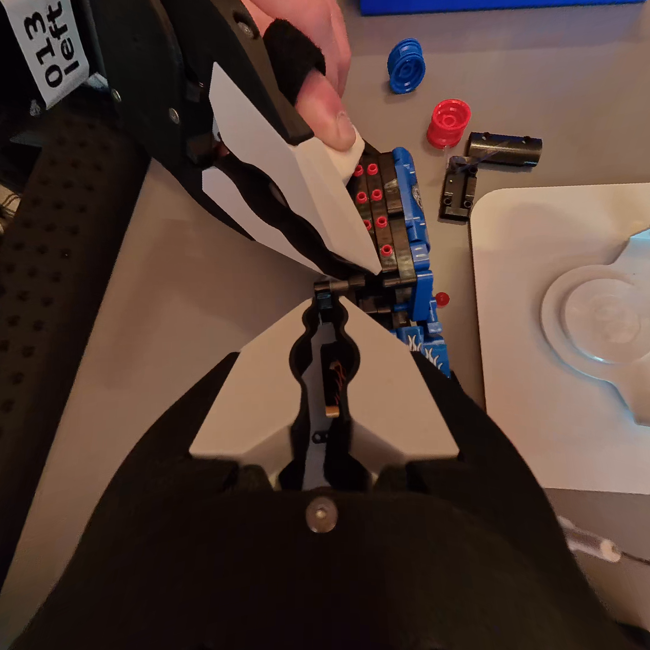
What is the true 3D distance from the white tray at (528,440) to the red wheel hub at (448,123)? Roughly 0.263 m.
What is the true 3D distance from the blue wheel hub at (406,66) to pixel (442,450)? Roughly 0.326 m.
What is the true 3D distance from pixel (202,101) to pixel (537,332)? Roughly 0.253 m.
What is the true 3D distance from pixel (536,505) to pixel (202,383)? Roughly 0.085 m.
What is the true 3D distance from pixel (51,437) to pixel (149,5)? Roughly 0.293 m.
